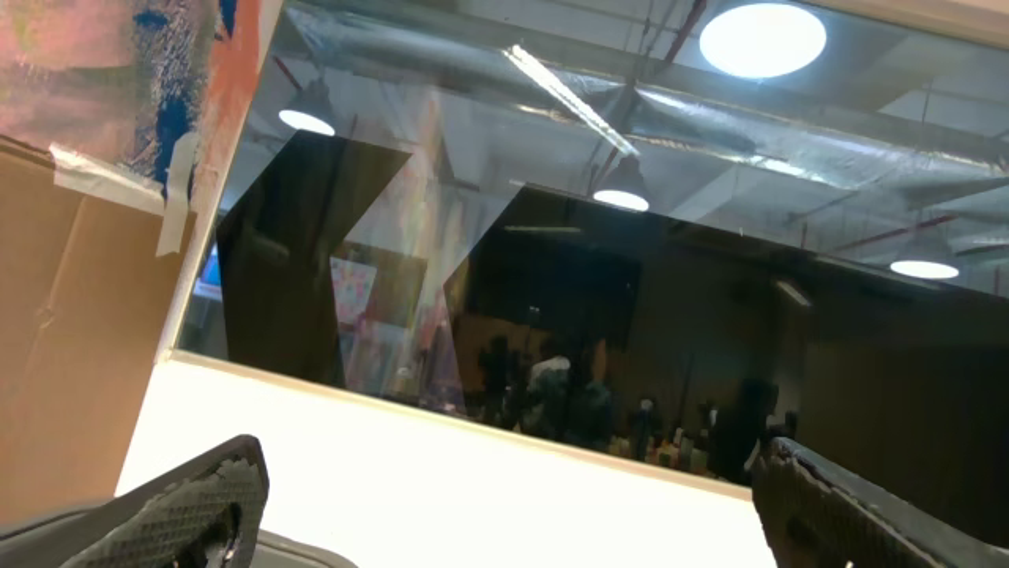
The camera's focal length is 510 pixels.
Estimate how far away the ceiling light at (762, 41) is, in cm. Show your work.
Actual size ≈ 23.2 cm
Edges: (700, 41), (825, 41)
Apparent size = 825 − 700 = 125 px
Distance from the camera = focal length × actual size / apparent size = 510 × 23.2 / 125 = 94.7 cm
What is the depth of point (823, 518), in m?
0.076
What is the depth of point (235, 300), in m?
0.880
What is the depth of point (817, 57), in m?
0.938
